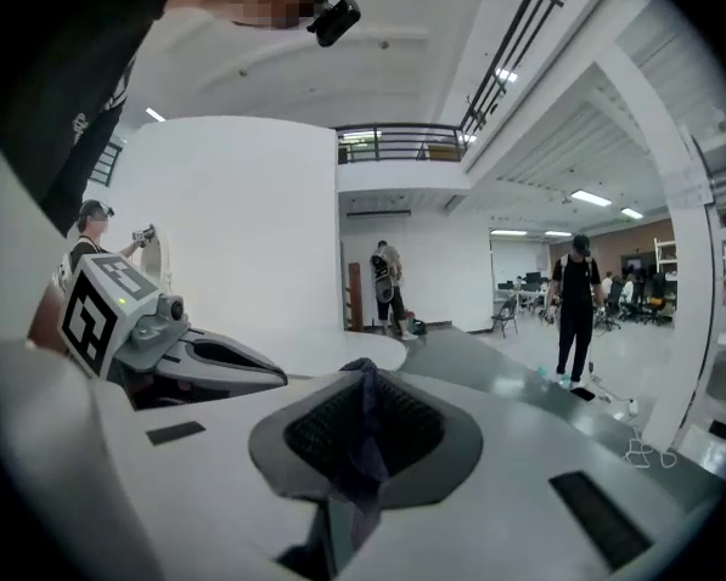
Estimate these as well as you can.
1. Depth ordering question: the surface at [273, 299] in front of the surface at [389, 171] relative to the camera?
yes
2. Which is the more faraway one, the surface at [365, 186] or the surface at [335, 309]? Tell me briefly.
Probably the surface at [365, 186].
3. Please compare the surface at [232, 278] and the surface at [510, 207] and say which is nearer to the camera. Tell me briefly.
The surface at [232, 278], it seems.
